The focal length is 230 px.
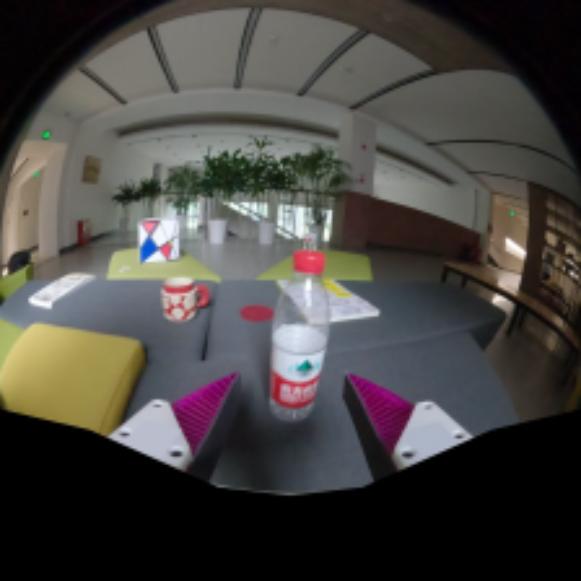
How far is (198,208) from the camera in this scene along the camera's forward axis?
534.0 centimetres

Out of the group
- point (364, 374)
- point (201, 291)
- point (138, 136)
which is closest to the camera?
point (364, 374)

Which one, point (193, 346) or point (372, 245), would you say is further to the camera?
point (372, 245)

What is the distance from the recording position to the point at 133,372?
0.294 meters

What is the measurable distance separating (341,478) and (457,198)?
28.714 ft

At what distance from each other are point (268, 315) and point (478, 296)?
48.02 inches

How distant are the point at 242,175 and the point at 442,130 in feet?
14.108

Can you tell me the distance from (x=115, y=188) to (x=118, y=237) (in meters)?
1.680

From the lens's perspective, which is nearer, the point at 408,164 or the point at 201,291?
the point at 201,291

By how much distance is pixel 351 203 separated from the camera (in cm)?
432.9

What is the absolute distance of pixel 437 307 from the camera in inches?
30.19

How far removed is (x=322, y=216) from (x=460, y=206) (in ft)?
17.912

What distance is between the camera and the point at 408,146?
444.7cm

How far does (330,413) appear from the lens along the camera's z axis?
0.982 ft

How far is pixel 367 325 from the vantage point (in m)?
0.589

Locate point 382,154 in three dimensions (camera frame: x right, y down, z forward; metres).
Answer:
(2.683, -3.964, 5.367)

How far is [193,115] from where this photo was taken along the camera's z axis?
12.305ft

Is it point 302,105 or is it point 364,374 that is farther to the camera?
point 302,105

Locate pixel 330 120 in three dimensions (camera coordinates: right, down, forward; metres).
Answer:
(0.932, -3.958, 4.142)

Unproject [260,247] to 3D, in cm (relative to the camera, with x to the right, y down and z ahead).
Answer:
(-51.6, -72.0, 381.9)

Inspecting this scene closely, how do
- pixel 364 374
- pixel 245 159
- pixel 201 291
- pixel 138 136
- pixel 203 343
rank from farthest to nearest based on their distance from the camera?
pixel 138 136 > pixel 245 159 > pixel 201 291 > pixel 203 343 > pixel 364 374

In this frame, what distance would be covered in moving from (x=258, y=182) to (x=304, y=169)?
0.866 meters

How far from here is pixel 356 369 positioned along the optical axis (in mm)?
409
